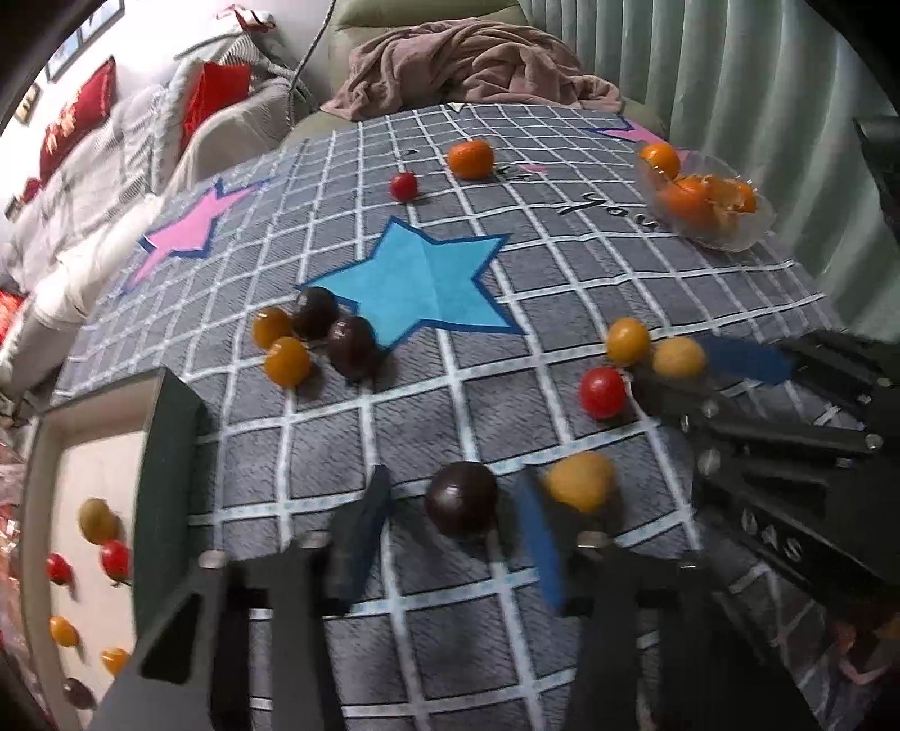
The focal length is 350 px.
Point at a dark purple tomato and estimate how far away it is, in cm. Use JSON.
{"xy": [462, 498], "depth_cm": 10.6}
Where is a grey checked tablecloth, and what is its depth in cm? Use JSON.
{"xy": [428, 416], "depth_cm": 14.3}
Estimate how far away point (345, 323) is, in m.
0.144
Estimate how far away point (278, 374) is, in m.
0.146
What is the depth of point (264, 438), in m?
0.142
